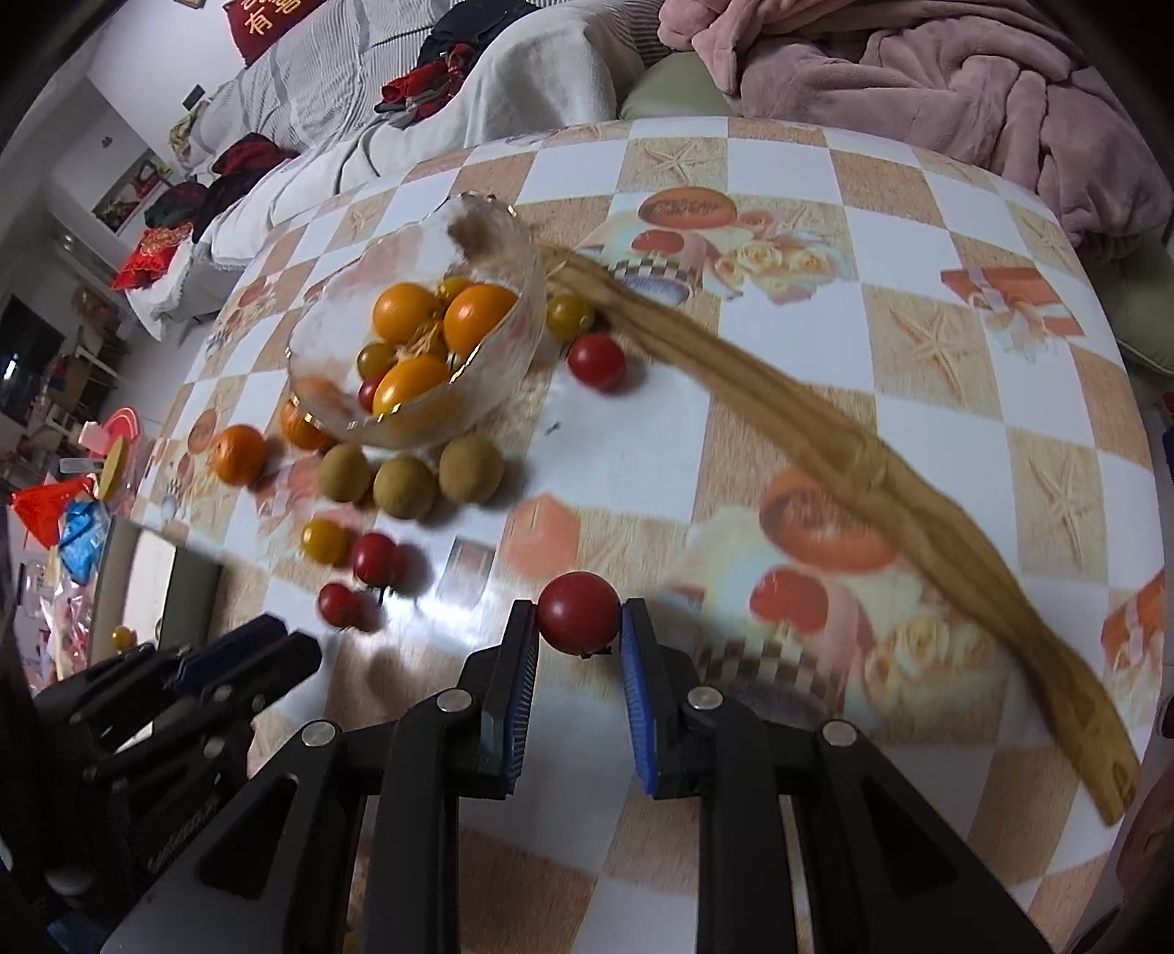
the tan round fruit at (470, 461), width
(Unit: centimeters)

2.4 centimeters

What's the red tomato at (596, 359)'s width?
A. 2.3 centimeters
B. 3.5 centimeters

A. 2.3 centimeters

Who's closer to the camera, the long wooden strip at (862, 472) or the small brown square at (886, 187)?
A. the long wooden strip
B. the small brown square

A. the long wooden strip

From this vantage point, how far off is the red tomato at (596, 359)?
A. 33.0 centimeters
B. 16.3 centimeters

B. 16.3 centimeters

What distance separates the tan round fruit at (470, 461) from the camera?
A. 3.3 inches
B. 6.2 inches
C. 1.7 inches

B. 6.2 inches

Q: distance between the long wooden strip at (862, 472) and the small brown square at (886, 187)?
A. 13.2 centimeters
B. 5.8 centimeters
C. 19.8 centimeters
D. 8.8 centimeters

C. 19.8 centimeters

